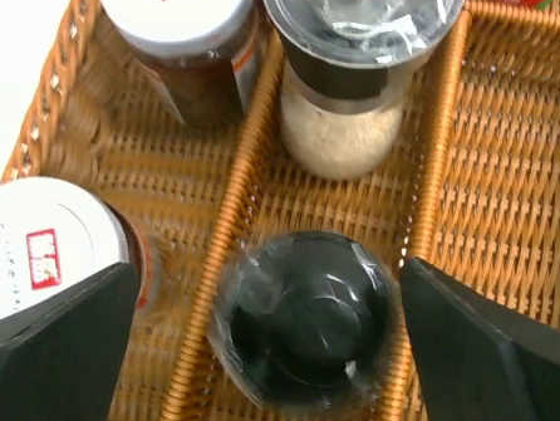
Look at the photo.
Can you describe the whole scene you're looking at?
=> You are looking down into a brown wicker basket split into sections by woven dividers. Several containers stand in it, some with white lids and one clear-topped one with pale contents, and a blurry black-topped object sits between your dark gripper fingers. The section on the right looks mostly empty.
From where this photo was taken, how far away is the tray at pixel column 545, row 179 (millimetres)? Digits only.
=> 264
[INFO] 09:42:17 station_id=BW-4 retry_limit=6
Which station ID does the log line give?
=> BW-4
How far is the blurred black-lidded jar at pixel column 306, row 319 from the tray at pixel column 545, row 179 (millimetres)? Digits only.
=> 192
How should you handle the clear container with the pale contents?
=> Grip its sides gently and keep it upright.
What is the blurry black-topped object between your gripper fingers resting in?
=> It is in a section of a woven wicker basket.
